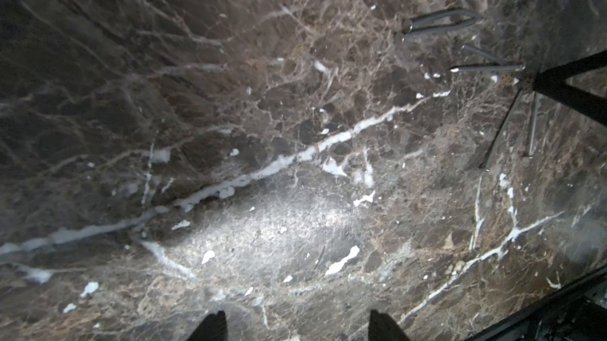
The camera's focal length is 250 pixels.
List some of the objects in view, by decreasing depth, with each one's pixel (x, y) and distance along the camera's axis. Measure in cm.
metal tweezers: [419, 26], 15.7 cm
metal nail: [400, 37], 15.0 cm

